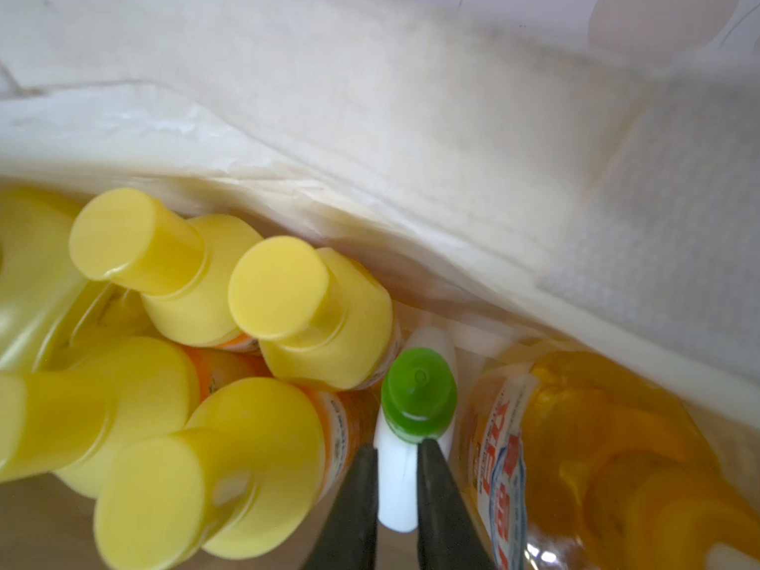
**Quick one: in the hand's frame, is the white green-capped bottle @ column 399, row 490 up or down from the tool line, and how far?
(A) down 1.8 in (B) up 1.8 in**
A

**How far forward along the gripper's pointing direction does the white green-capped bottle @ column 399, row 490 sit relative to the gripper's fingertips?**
0.8 in

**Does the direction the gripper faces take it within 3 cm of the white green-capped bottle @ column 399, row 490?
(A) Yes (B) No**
B

